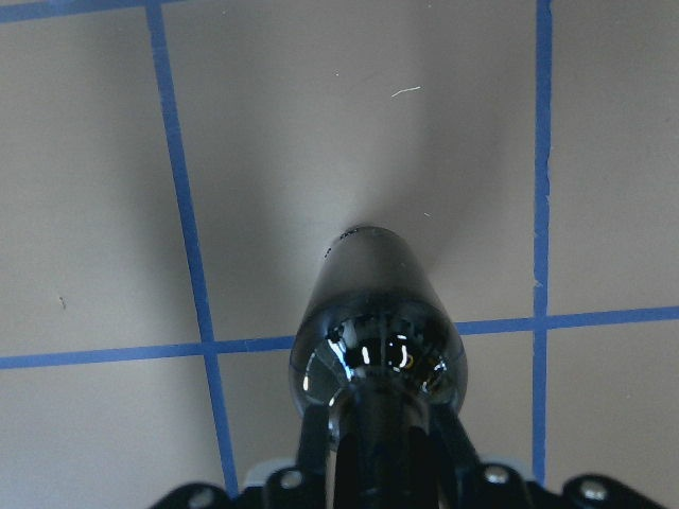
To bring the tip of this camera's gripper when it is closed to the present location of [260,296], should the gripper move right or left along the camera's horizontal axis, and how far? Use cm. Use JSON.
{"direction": "left", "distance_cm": 7.2}

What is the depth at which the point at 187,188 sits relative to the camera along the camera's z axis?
0.333 m

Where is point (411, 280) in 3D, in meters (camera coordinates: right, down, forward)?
(0.031, 0.014, 0.230)

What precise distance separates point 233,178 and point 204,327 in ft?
0.366

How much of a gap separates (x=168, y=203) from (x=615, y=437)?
1.219 ft

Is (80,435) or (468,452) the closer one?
(468,452)

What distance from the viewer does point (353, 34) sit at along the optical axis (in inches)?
12.01

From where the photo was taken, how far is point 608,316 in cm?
34.6

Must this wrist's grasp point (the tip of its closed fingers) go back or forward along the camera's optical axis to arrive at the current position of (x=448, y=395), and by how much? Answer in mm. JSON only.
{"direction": "forward", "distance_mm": 24}

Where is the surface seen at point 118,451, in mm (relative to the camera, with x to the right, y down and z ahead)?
(-180, 158, 387)

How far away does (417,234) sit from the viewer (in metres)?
0.336

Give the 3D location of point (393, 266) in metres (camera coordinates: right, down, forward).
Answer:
(0.024, 0.008, 0.245)

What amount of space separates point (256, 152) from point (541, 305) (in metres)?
0.224

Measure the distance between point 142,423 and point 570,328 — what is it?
32.8 centimetres

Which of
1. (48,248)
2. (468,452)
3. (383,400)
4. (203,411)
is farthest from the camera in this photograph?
(203,411)

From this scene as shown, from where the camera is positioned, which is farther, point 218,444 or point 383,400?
point 218,444

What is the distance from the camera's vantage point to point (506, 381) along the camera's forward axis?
36.1 cm

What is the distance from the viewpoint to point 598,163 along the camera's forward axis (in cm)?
32.0

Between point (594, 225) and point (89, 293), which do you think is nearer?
point (594, 225)

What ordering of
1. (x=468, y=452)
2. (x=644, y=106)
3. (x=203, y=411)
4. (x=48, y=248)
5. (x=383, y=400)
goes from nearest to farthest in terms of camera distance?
(x=468, y=452), (x=383, y=400), (x=644, y=106), (x=48, y=248), (x=203, y=411)

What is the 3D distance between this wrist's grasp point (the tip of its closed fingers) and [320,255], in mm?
193

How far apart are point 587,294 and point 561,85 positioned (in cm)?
14.3

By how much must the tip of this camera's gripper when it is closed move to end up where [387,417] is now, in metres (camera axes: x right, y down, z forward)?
(0.002, -0.011, -0.015)

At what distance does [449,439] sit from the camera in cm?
13.1

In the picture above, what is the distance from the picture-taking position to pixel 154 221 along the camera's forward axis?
33.9 centimetres

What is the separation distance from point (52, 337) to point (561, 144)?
385 mm

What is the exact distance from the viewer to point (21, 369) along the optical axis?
371mm
